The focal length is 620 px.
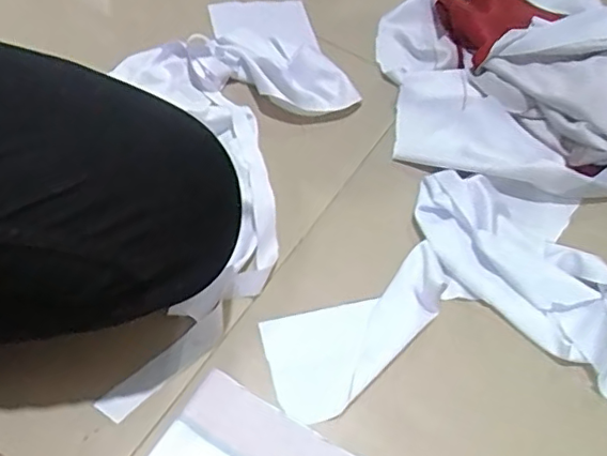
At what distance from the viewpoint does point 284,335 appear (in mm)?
464

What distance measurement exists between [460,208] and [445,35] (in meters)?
0.239

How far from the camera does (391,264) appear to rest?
0.522 metres

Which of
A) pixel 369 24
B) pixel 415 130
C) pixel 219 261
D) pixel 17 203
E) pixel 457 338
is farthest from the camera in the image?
pixel 369 24

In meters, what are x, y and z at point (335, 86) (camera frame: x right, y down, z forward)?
(0.031, -0.140, 0.610)

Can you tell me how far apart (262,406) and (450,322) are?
0.162m

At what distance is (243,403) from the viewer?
428mm

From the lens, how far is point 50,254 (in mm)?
326

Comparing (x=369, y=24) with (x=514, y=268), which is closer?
(x=514, y=268)

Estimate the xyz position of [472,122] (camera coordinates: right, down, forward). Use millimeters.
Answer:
(161, -100, 590)

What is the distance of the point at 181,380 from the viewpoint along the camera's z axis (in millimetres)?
433

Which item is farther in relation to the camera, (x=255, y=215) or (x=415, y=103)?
(x=415, y=103)

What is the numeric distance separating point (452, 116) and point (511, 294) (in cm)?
19.2

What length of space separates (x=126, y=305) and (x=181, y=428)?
102 millimetres

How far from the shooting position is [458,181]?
0.547 metres

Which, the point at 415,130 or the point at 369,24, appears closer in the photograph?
the point at 415,130

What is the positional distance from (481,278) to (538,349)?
6.7cm

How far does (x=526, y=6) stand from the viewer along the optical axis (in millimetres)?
660

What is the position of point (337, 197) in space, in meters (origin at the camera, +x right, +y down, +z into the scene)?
(0.031, -0.028, 0.570)

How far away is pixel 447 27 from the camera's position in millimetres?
674

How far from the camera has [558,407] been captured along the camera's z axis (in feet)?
1.477

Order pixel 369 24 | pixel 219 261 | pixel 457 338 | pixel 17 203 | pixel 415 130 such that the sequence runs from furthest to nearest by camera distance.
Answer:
pixel 369 24, pixel 415 130, pixel 457 338, pixel 219 261, pixel 17 203

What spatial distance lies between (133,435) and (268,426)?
0.091 m
